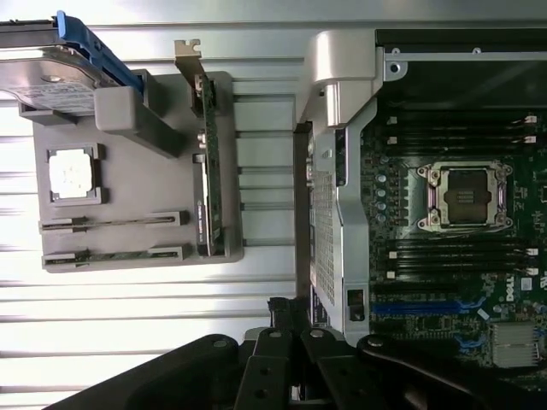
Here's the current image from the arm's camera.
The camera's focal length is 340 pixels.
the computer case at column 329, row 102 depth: 8 inches
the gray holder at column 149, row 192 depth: 14 inches
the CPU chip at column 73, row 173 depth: 14 inches
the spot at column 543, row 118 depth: 14 inches
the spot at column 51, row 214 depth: 14 inches
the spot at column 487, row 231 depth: 14 inches
